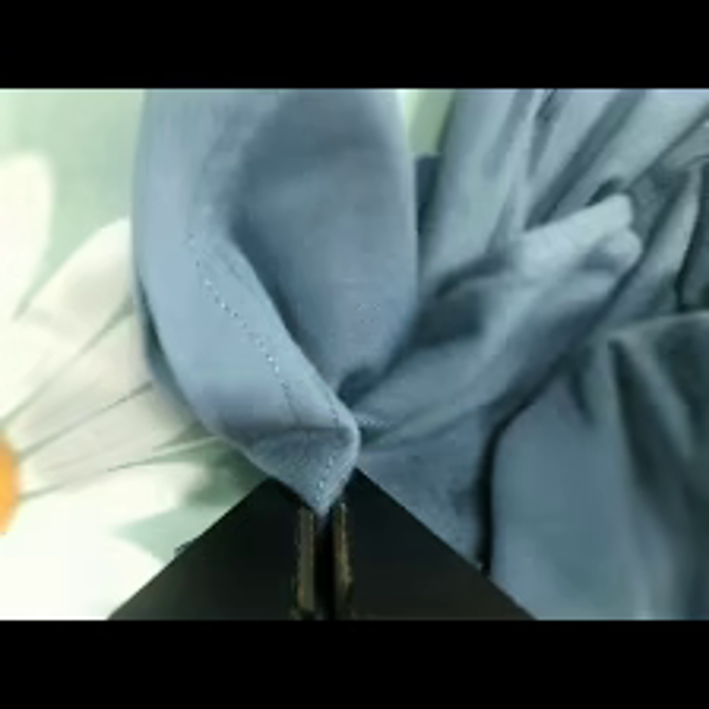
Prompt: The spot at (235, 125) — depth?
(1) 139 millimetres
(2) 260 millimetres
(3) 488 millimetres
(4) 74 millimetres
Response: (1)

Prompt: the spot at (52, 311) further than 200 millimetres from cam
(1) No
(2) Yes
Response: (1)

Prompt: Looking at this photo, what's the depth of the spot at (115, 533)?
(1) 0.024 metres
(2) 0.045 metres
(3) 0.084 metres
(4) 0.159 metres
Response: (4)

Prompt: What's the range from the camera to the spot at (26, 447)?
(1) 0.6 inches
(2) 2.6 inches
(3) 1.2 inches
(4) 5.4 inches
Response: (4)

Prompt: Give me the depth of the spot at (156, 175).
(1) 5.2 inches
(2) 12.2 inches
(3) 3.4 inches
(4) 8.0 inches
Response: (1)

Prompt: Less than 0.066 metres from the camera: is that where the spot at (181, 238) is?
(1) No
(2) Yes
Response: (1)

